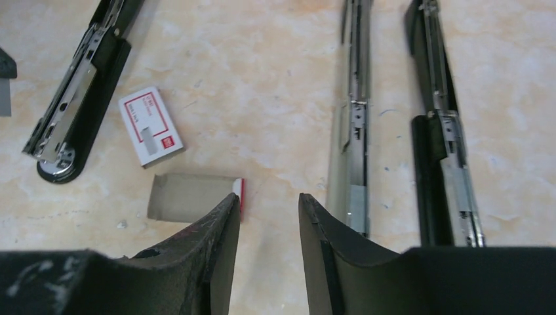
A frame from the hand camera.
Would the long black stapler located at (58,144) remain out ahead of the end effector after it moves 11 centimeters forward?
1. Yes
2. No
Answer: 2
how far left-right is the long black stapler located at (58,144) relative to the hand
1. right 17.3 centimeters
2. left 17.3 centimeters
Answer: 2
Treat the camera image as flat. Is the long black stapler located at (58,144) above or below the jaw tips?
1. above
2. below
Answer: 1
